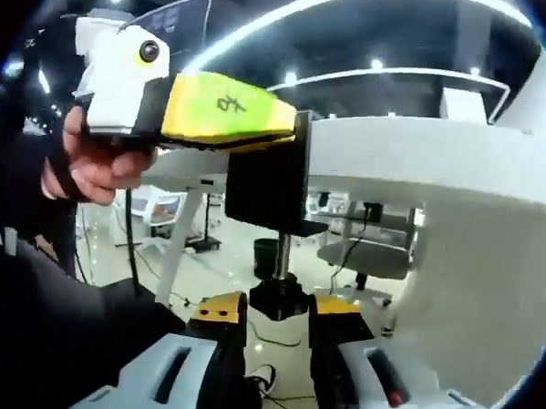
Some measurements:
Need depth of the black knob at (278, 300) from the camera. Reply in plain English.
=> I'd say 0.10 meters.
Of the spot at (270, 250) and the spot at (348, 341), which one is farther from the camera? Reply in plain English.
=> The spot at (270, 250) is deeper.
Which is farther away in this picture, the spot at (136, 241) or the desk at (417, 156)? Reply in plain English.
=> The spot at (136, 241), I'd say.
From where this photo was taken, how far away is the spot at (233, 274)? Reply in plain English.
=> Around 1.48 meters.
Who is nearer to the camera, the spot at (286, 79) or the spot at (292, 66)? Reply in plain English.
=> The spot at (292, 66) is closer.
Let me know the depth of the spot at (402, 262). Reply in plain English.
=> Approximately 0.78 meters.
